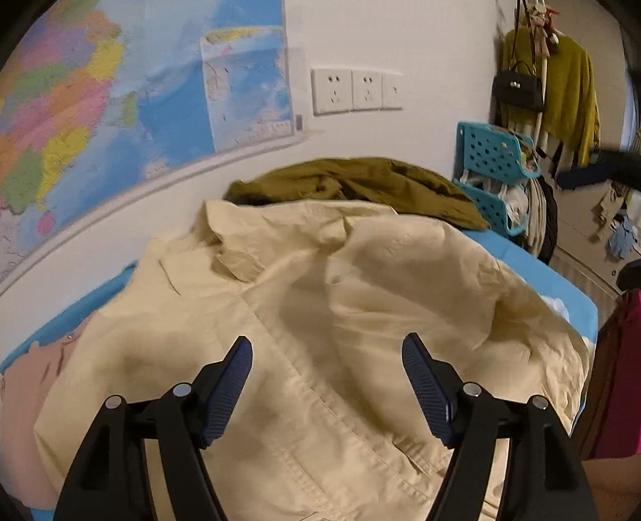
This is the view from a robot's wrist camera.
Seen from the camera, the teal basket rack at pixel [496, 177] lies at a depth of 65.4 centimetres.
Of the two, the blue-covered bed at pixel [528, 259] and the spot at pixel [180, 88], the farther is the blue-covered bed at pixel [528, 259].
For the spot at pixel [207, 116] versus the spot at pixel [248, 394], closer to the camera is the spot at pixel [248, 394].
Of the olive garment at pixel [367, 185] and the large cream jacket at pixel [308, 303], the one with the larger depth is the olive garment.
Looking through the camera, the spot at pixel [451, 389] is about 7.4 centimetres away.
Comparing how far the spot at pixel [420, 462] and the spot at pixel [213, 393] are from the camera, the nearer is the spot at pixel [213, 393].
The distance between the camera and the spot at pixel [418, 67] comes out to 44.3 centimetres.
